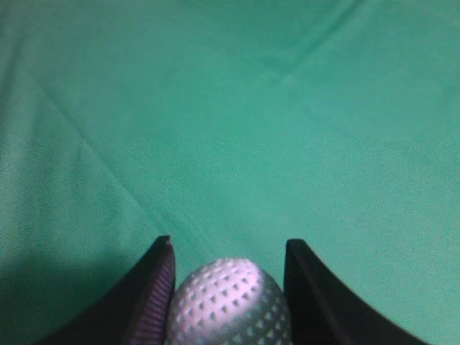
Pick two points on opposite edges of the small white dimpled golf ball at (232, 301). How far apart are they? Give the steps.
True size ~ 3.3 cm
Endpoints: (172, 301), (284, 301)
Apparent size = 284 - 172 = 112 px
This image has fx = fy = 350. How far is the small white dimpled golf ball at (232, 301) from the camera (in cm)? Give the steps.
Depth = focal length * true size / apparent size = 350 * 3.3 / 112 = 10.3 cm
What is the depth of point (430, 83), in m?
0.310
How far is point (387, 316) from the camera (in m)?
0.226
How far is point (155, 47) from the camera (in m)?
0.393
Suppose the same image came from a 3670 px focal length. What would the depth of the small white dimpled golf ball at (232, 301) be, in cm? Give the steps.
Depth = focal length * true size / apparent size = 3670 * 3.3 / 112 = 108.1 cm
